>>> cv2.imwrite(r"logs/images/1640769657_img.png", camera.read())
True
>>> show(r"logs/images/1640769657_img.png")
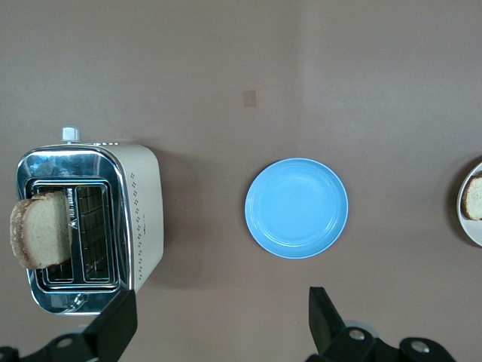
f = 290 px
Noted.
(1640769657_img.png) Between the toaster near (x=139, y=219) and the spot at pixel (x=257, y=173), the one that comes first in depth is the toaster near (x=139, y=219).
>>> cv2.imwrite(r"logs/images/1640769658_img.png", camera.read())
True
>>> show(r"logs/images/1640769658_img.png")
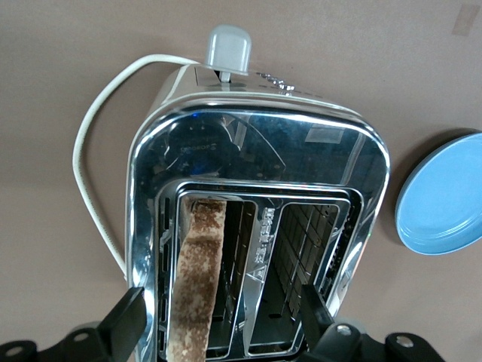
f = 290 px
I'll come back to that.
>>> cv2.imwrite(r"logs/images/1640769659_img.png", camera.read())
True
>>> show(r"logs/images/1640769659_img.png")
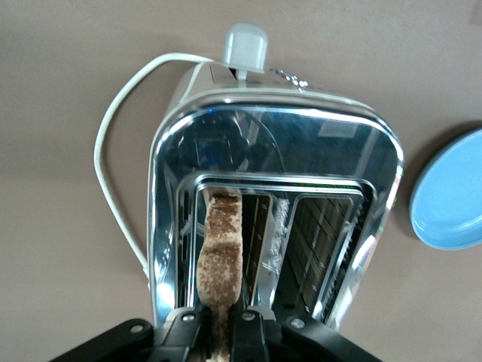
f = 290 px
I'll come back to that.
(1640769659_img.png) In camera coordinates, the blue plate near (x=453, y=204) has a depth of 43cm.
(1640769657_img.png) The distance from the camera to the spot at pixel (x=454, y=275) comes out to 60cm.
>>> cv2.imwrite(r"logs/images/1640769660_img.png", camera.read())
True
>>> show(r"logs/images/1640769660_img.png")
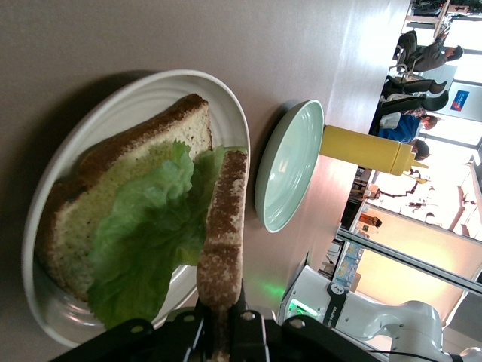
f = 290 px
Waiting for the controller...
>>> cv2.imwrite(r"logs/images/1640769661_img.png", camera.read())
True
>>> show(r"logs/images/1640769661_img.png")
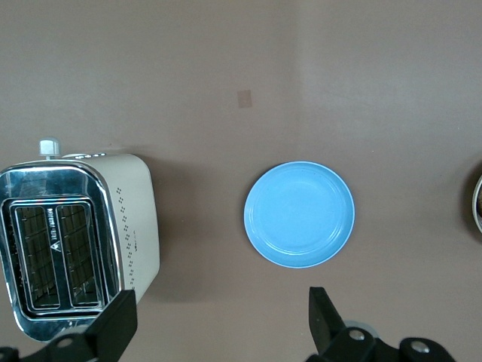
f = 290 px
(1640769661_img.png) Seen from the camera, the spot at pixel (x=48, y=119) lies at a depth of 52cm.
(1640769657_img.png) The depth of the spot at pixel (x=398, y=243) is 59cm.
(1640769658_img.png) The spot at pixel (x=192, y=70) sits 23cm from the camera.
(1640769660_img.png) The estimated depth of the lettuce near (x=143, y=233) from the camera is 16cm.
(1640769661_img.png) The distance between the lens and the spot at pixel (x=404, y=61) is 50cm.
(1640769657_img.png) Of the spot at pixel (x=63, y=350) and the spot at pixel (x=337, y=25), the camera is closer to the spot at pixel (x=63, y=350).
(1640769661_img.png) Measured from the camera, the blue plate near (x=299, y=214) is 54cm away.
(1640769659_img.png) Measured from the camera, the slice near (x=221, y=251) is 14cm away.
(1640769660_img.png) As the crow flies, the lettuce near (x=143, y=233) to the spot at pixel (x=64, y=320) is 7cm.
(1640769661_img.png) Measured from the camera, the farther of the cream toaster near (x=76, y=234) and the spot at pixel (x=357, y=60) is the spot at pixel (x=357, y=60).
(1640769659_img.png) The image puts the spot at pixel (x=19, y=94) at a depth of 28cm.
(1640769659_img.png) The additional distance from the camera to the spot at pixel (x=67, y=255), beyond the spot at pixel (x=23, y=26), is 12cm.
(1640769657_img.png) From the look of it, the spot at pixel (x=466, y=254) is 59cm from the camera.
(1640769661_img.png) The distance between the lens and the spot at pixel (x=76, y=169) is 35cm.
